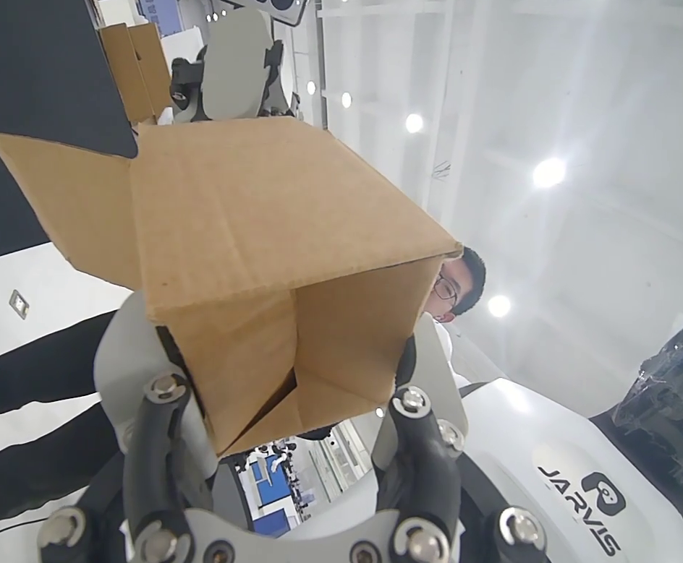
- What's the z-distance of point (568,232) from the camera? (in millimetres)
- Roughly 3679 millimetres.
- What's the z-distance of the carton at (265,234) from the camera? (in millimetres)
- Roughly 92 millimetres.
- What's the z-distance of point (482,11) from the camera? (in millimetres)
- Roughly 3586 millimetres.
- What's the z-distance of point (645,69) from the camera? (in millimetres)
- Roughly 2765 millimetres.
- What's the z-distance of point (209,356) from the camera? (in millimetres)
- Roughly 89 millimetres.
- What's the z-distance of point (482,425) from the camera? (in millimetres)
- Roughly 327 millimetres.
